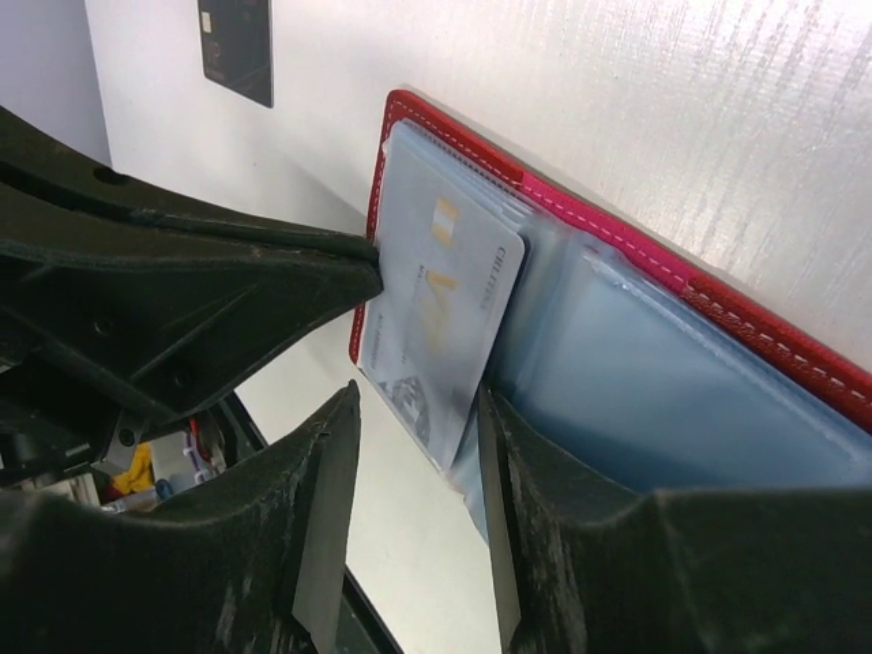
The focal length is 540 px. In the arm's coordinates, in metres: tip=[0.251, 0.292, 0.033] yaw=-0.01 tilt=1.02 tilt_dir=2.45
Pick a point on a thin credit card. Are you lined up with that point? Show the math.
Thin credit card: at (453, 258)
Where the gripper would land if lowered straight down: (446, 391)
Error right in the picture ≈ 0.005 m
Error up in the picture ≈ 0.039 m
Picture right, in the arm's axes = (cos(yaw), sin(yaw)) = (cos(-0.01), sin(-0.01)) = (1.000, -0.010)
Picture up, in the arm's axes = (-sin(yaw), cos(yaw)) = (0.010, 1.000)
Move = error right * picture right + error up * picture up = 0.005 * (1.000, -0.010) + 0.039 * (0.010, 1.000) = (0.005, 0.039) m
Target = tip + move = (0.251, 0.292) + (0.005, 0.039) = (0.256, 0.331) m
Distance to move = sqrt(0.005^2 + 0.039^2) = 0.039 m
Lined up (within 0.02 m)? 0.039 >= 0.02, so no
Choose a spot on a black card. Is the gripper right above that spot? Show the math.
Black card: at (235, 26)
Where the gripper would land if lowered straight down: (446, 391)
Error right in the picture ≈ -0.149 m
Error up in the picture ≈ 0.122 m
Picture right, in the arm's axes = (cos(yaw), sin(yaw)) = (cos(-0.01), sin(-0.01)) = (1.000, -0.010)
Picture up, in the arm's axes = (-sin(yaw), cos(yaw)) = (0.010, 1.000)
Move = error right * picture right + error up * picture up = -0.149 * (1.000, -0.010) + 0.122 * (0.010, 1.000) = (-0.148, 0.123) m
Target = tip + move = (0.251, 0.292) + (-0.148, 0.123) = (0.103, 0.415) m
Distance to move = sqrt((-0.148)^2 + 0.123^2) = 0.192 m
Lined up (within 0.02 m)? 0.192 >= 0.02, so no
